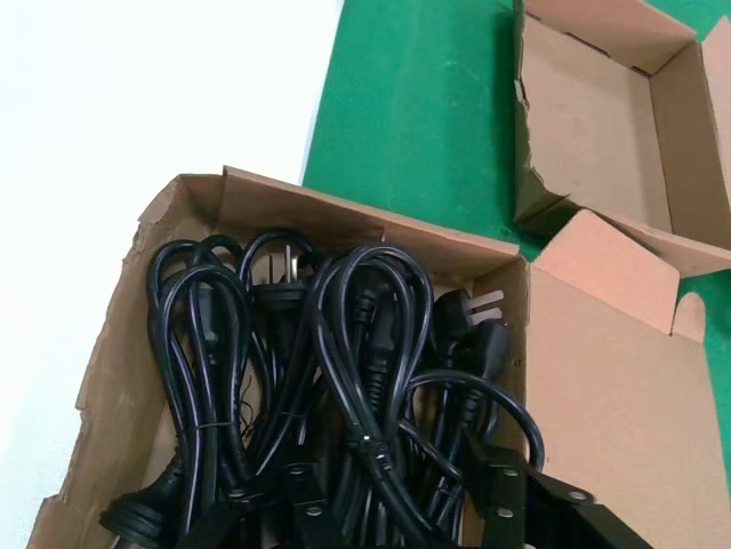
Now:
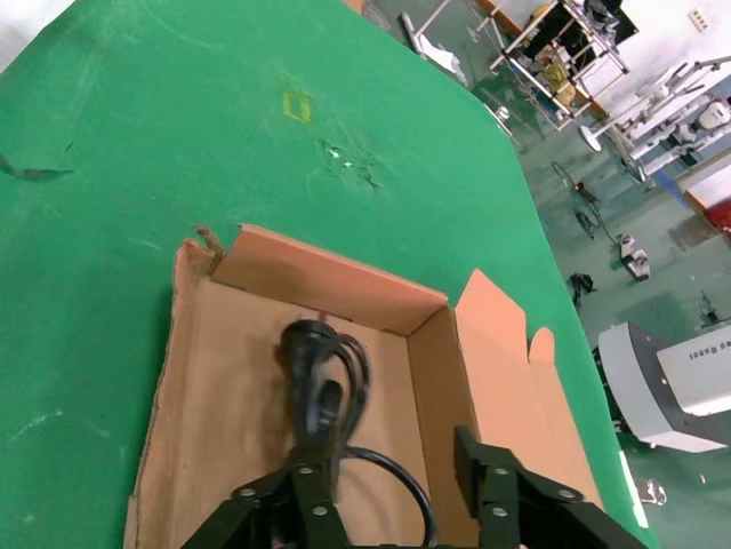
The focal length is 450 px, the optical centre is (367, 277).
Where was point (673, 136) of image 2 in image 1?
out of view
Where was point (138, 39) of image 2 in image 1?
out of view
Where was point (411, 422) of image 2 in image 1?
[652, 131]
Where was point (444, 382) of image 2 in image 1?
[685, 97]
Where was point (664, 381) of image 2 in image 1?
out of view
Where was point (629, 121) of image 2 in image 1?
out of view
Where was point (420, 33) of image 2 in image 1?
out of view
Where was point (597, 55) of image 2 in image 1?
out of view
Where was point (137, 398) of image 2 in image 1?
[489, 66]
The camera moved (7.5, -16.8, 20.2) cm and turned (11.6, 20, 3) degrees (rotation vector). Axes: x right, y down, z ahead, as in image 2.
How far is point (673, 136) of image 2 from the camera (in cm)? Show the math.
Same point in image 1: out of view, so can't triangulate
Estimated depth ≈ 526.2 cm
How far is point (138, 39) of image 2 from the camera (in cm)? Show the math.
Same point in image 1: out of view, so can't triangulate
Estimated depth ≈ 36.4 cm
